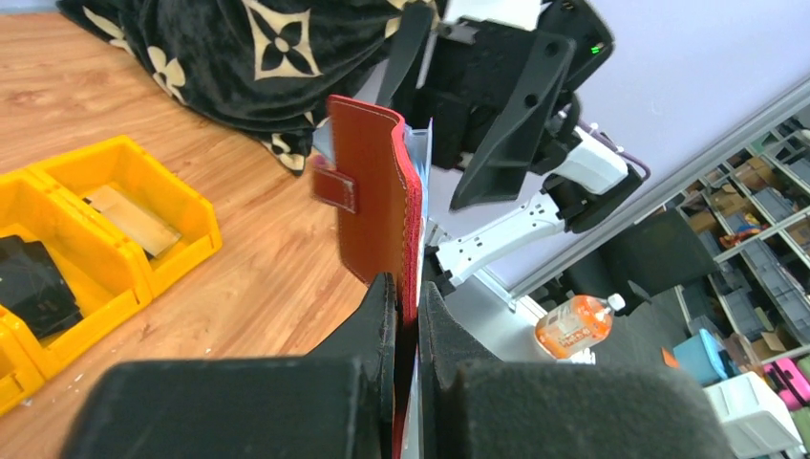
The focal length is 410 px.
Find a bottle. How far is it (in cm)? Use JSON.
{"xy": [575, 327], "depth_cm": 88.4}
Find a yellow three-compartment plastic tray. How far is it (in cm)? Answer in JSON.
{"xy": [117, 281], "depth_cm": 45.4}
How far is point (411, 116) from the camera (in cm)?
28.5
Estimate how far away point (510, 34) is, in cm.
25.6
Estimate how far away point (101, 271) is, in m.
0.455
